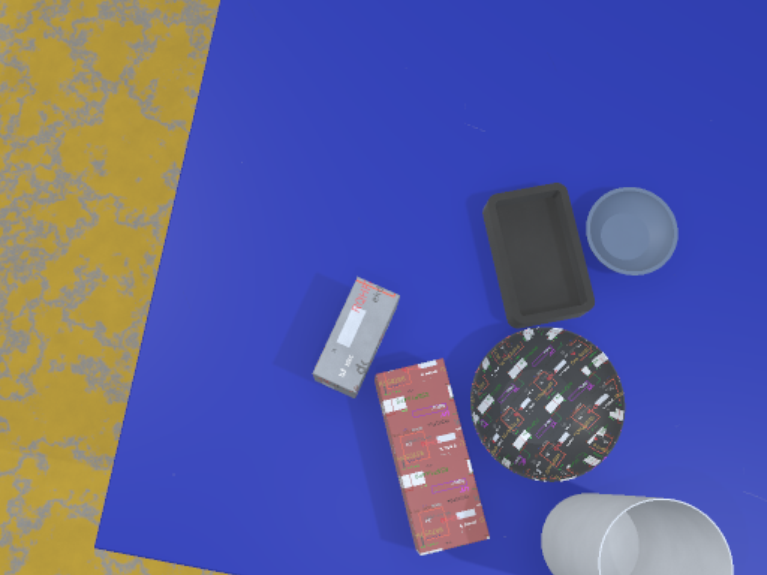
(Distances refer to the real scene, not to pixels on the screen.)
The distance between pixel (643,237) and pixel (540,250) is 114 mm.
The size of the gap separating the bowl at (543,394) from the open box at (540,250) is 12 mm.
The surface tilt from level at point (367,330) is 0 deg.
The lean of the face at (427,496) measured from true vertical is 90 deg.
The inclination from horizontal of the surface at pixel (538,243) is 0 deg.
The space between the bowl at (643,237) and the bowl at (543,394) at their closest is 87 mm.
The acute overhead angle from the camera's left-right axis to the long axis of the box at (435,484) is 76 deg.
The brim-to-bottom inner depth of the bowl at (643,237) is 20 mm.
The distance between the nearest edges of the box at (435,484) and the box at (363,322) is 10 mm.
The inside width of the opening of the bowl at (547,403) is 152 mm.
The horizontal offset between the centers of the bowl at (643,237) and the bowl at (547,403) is 211 mm.
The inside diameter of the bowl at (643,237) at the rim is 89 mm.
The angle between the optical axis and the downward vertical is 14 deg.
